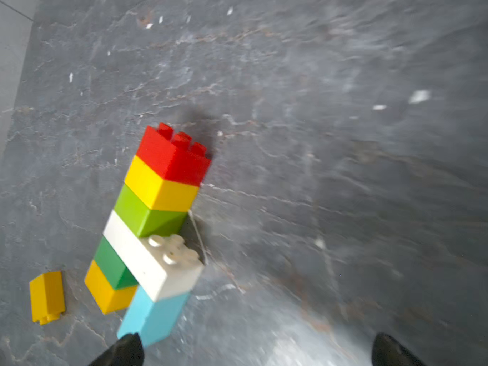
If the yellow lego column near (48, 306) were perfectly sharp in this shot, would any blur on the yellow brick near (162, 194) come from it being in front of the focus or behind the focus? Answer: in front of the focus
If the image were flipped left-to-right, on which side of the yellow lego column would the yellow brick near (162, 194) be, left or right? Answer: left
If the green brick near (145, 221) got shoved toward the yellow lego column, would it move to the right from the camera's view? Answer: no
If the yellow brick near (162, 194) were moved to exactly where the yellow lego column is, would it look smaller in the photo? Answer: yes
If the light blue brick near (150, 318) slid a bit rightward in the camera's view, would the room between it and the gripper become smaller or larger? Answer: smaller
